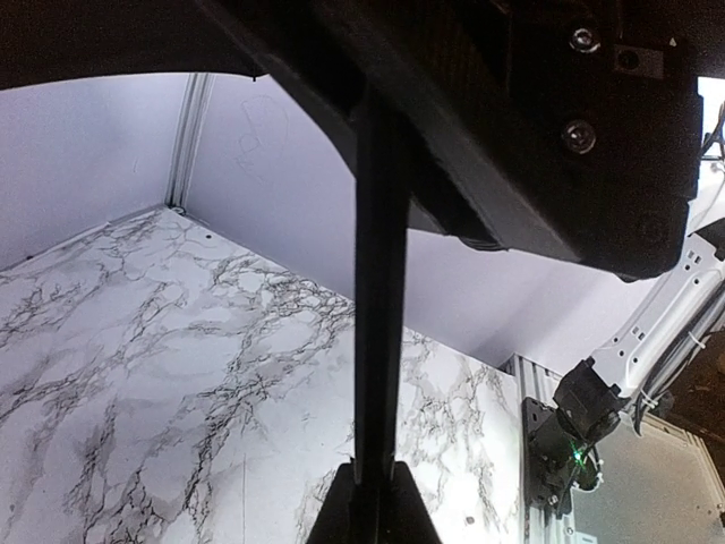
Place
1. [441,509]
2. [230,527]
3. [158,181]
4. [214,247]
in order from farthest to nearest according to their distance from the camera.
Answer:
[158,181]
[214,247]
[441,509]
[230,527]

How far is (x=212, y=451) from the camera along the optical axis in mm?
308

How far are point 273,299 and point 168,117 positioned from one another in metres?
0.40

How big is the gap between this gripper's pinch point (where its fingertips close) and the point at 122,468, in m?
0.29

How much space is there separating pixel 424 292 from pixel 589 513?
0.44 m

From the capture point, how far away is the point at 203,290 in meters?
0.50

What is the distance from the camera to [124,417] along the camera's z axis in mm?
294

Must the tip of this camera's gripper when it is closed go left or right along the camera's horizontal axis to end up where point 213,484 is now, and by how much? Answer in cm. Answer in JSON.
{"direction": "left", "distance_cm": 13.6}

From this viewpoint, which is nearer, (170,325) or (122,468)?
(122,468)

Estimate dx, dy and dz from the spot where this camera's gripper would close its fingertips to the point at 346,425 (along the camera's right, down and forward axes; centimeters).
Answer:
(-2.6, 10.5, 30.1)

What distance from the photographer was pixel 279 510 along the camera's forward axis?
28.4 centimetres

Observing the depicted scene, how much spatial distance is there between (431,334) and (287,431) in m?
0.38

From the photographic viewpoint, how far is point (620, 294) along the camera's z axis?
1.850ft

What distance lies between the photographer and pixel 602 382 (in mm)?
366

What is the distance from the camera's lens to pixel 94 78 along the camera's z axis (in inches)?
15.71

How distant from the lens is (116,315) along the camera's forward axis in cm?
39.2

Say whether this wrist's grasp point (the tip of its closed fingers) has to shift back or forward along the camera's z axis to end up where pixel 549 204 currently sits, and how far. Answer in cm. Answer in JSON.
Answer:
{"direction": "back", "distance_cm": 3.7}

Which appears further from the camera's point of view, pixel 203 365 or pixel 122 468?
pixel 203 365

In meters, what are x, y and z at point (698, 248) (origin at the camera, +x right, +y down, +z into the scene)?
(0.350, -0.033, 0.301)

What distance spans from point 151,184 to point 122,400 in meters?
0.47

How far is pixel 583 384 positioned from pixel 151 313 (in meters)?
0.53

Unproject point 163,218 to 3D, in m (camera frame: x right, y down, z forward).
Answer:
(-0.372, -0.111, 0.618)

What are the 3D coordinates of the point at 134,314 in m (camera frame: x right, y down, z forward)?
(-0.289, 0.043, 0.408)

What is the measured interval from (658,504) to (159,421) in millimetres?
694

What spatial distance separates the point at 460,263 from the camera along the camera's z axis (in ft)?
2.02

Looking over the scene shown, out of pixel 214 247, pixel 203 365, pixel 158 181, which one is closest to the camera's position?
pixel 203 365

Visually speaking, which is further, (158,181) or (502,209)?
(158,181)
